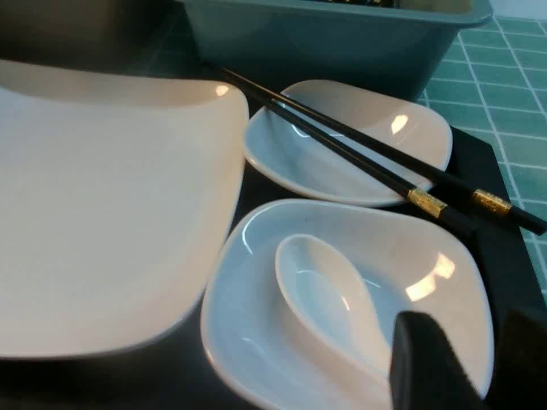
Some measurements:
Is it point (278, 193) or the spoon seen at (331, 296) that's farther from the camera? Looks like point (278, 193).
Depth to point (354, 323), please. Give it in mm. About 244 mm from the camera.
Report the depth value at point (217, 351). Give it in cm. Somewhere near 22.8 cm.
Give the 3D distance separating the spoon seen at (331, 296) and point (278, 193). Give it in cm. Best guess: 9.2 cm.
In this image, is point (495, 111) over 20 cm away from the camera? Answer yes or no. Yes.
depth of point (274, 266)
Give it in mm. 266 mm, roughly.
